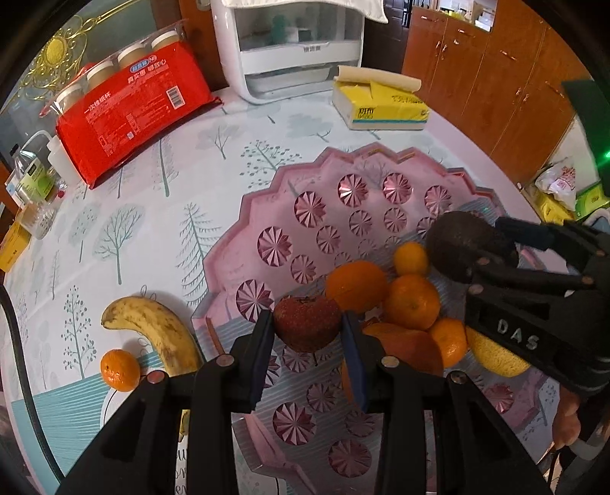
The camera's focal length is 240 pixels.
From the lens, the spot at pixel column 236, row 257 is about 148 mm away.
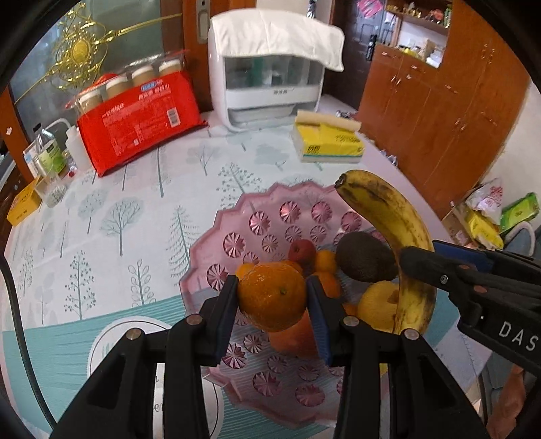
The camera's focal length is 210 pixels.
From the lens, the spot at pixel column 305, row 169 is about 387 mm away.
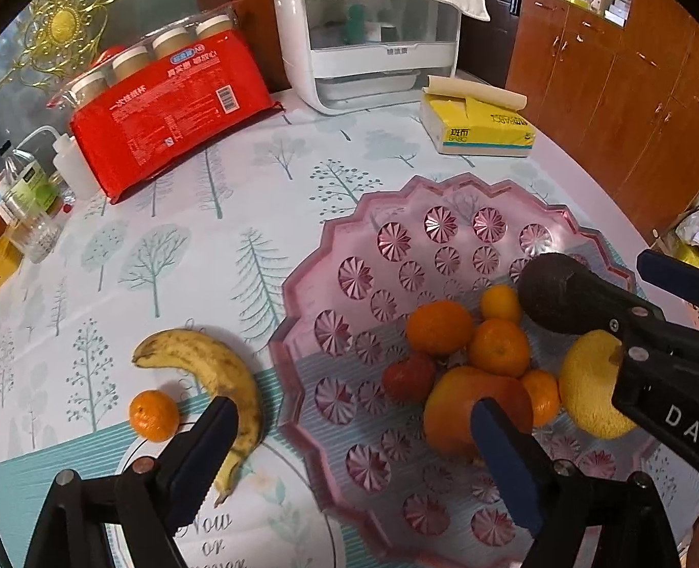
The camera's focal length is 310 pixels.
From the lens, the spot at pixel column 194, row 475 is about 70 mm away.
